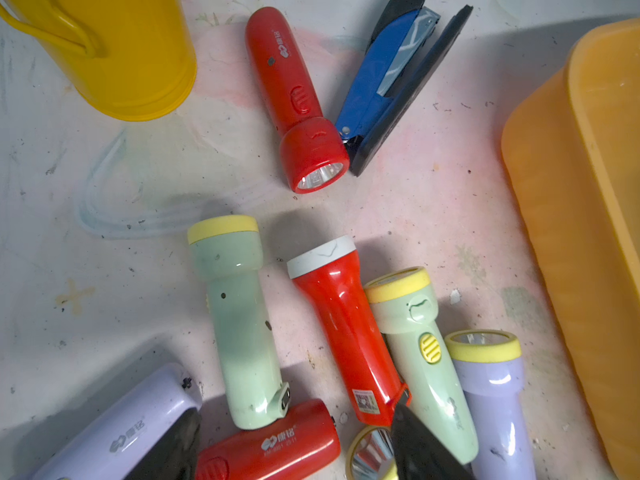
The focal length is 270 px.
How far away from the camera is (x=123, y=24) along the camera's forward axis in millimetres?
139

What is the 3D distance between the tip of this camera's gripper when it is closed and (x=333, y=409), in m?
0.121

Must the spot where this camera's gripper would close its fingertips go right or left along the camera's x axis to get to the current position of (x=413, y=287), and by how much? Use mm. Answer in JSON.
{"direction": "right", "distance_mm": 68}

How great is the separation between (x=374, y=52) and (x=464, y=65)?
0.352ft

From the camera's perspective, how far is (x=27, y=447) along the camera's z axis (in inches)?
5.74

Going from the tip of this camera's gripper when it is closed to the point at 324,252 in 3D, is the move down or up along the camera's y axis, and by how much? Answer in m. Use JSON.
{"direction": "up", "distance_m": 0.048}

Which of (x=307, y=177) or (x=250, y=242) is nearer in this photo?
(x=250, y=242)

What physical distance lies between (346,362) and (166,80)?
217 millimetres

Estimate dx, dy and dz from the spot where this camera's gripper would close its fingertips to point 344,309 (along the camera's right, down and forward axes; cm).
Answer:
(2.4, -1.4, 8.0)

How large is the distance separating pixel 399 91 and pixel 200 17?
0.569 ft

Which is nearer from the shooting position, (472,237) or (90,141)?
(90,141)

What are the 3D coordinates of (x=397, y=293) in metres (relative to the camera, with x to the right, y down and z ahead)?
(0.048, 0.033, 0.177)

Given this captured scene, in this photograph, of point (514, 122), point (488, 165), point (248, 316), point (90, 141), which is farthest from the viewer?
point (488, 165)

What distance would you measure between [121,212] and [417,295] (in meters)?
0.212

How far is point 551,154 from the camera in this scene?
207 millimetres

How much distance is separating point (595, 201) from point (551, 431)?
0.582ft

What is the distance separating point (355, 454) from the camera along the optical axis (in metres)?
0.179

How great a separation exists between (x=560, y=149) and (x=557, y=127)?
0.045ft

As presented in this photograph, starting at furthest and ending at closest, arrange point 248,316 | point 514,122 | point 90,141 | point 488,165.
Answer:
point 488,165
point 514,122
point 90,141
point 248,316

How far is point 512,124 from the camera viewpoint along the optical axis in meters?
0.237

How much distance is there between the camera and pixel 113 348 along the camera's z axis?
0.549ft

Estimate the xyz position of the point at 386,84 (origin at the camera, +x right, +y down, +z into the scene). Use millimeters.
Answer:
(50, -112, 222)

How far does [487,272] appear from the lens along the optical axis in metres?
0.245

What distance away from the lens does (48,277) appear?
0.543ft

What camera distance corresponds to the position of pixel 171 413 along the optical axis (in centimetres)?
13.8

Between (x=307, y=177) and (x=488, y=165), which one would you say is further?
(x=488, y=165)

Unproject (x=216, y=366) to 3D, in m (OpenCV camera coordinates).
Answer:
(-0.074, 0.085, 0.181)
